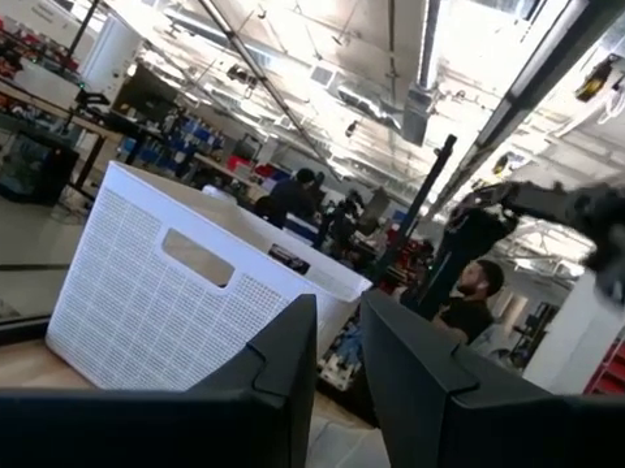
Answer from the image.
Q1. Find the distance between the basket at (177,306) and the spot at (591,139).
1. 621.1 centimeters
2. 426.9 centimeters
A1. 2

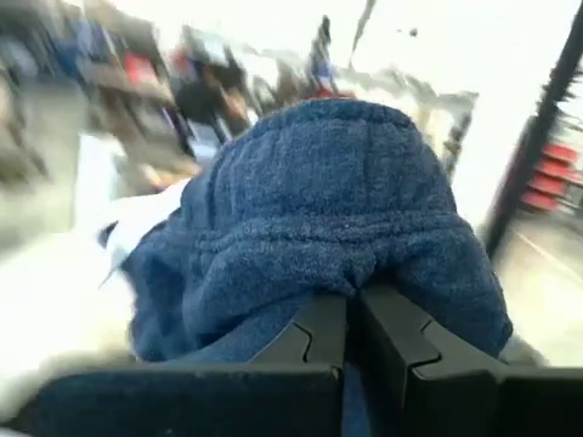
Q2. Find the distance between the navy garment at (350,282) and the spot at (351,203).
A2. 1.9 centimeters.

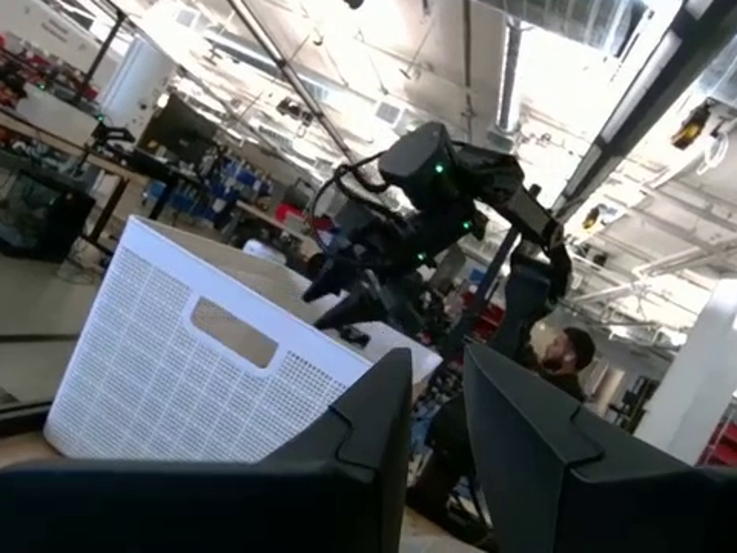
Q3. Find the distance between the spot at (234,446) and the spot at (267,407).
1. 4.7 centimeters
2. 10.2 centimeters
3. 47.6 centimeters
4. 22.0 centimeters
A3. 1

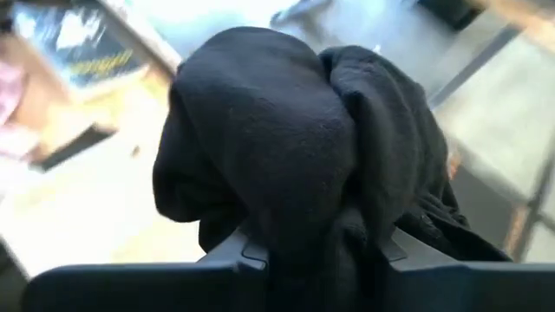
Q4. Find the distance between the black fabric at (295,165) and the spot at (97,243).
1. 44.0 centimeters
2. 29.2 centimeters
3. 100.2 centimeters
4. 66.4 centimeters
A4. 1

